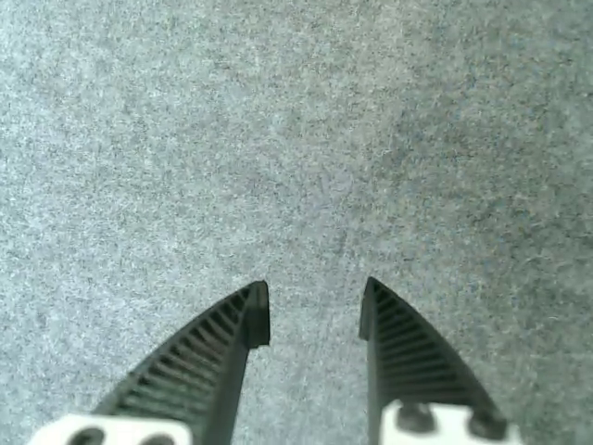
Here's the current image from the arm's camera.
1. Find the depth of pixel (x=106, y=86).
10.9 in
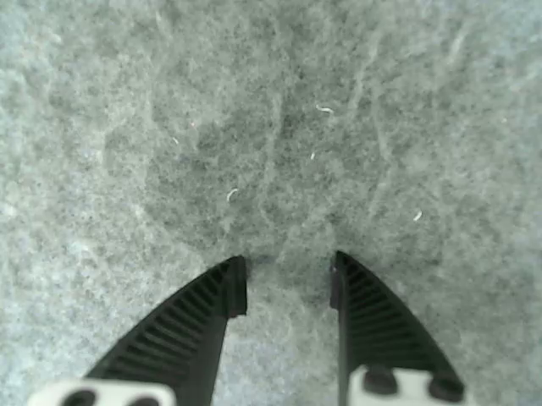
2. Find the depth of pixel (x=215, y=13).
3.9 in
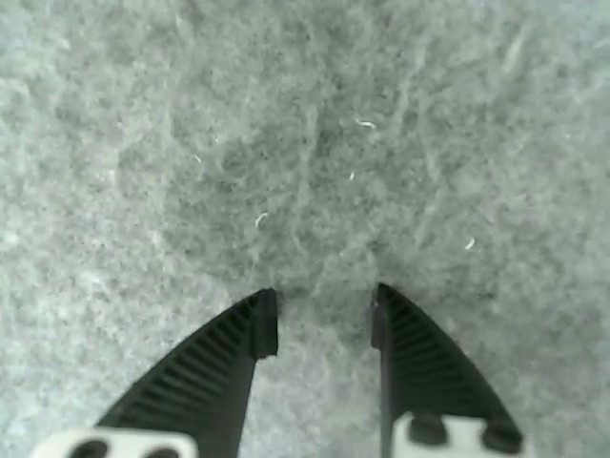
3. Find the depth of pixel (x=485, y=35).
3.9 in
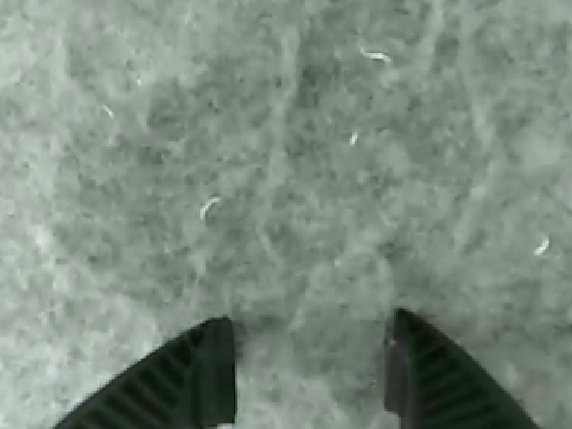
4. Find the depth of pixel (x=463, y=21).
4.1 in
